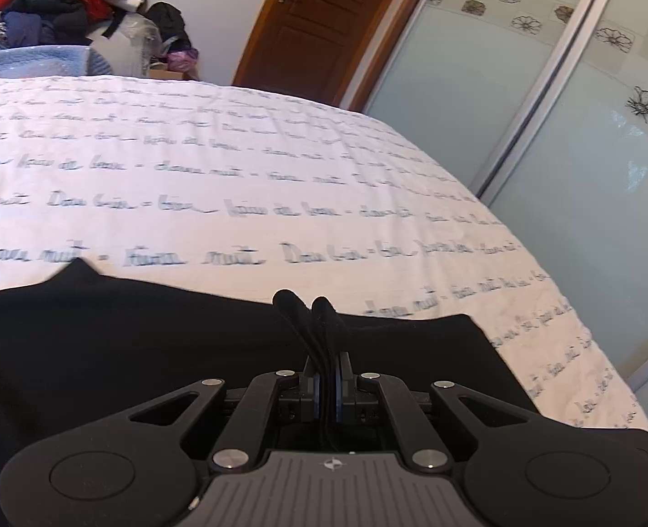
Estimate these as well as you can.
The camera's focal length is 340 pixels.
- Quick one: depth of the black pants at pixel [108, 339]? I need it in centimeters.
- Looks like 14.8 centimeters.
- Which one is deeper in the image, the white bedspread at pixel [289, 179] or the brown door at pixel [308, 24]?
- I think the brown door.
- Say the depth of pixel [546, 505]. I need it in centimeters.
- Looks like 3.9 centimeters.
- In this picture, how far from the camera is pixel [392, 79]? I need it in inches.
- It's 51.8 inches away.
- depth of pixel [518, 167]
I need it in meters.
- About 0.845 meters from the camera.
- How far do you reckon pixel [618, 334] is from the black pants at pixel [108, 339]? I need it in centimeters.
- roughly 95.8 centimeters
